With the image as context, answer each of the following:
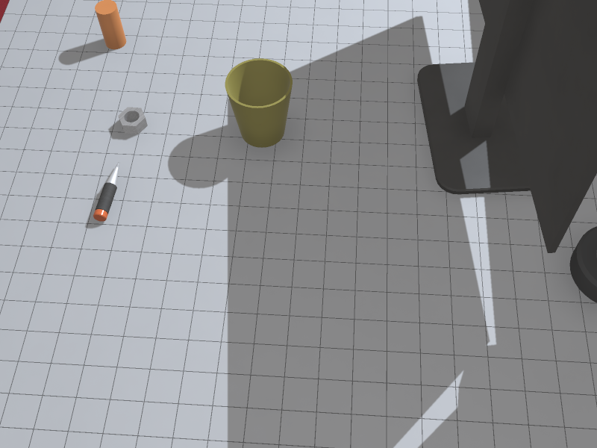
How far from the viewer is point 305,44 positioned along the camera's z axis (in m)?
1.090

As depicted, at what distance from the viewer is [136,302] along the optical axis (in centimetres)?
86.4

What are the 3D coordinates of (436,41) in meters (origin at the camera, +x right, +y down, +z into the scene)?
(0.201, -0.265, 1.090)

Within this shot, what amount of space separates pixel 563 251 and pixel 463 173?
153 mm

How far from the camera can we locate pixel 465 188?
933mm

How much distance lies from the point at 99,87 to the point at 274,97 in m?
0.255

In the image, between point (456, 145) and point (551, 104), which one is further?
point (456, 145)

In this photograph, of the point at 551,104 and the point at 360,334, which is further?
the point at 360,334

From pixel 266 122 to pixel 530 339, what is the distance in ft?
1.324

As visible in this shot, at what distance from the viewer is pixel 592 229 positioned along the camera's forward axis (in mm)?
870

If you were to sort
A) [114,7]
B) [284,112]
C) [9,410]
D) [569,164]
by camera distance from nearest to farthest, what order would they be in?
[569,164] → [9,410] → [284,112] → [114,7]

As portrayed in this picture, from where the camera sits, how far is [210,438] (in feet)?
2.548

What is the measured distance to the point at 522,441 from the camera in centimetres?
77.0

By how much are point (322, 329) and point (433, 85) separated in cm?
39.3

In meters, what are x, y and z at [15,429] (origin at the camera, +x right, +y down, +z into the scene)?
(-0.296, 0.215, 0.785)

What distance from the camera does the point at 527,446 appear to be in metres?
0.768

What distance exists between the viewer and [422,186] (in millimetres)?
949
